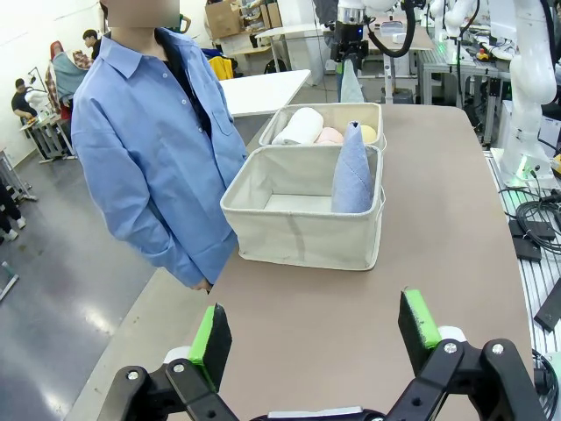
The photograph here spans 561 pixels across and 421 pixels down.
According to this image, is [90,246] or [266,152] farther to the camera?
[90,246]

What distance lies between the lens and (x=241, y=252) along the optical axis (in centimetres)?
63.8

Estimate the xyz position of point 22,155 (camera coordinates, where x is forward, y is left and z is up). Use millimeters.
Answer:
(3990, 4291, 987)

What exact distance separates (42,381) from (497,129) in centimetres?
361.3

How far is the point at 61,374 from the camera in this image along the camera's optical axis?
4.627 feet

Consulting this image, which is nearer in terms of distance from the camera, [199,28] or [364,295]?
[364,295]

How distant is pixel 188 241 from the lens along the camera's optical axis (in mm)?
648

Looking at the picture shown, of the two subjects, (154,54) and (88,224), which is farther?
(88,224)

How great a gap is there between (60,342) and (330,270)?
76.98 inches

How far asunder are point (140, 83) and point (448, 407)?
2.367 ft

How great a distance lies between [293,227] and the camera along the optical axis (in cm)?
54.3

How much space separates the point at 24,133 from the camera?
3920mm

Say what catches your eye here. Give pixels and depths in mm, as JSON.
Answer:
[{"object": "lavender-blue cone towel", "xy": [352, 169], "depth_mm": 579}]

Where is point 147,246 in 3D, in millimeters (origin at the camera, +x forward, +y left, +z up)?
(591, 261, -61)

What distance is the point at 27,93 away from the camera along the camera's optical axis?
10.443ft

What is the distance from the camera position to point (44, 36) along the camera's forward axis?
10.921 feet

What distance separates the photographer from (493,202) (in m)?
0.628

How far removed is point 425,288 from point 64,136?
14.849ft
